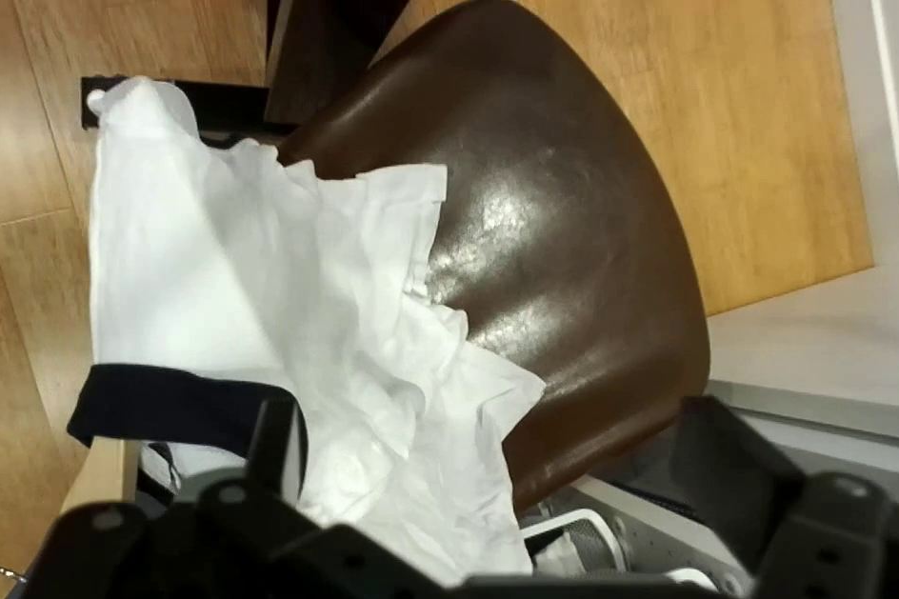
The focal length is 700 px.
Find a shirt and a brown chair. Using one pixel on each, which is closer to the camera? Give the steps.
Shirt: pixel (196, 277), depth ≈ 35.8 cm
Brown chair: pixel (568, 219), depth ≈ 80.8 cm
Depths: 35.8 < 80.8
Answer: shirt
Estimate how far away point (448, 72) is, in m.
0.760
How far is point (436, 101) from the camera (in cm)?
76.2
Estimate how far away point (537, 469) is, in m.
0.819
